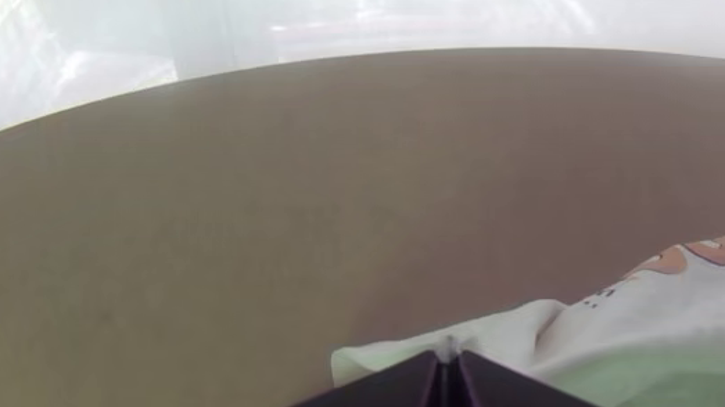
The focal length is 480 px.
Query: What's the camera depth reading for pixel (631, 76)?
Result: 36.5 cm
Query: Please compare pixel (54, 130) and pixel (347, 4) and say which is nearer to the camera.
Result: Pixel (54, 130)
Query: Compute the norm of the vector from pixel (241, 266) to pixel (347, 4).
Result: 41.5 cm
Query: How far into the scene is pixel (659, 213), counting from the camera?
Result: 27.9 cm
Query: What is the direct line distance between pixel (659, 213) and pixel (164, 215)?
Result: 32.4 cm
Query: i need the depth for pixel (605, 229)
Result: 27.2 cm
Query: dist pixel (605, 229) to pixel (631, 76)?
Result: 18.2 cm
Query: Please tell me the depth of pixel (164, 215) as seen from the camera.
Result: 28.3 cm
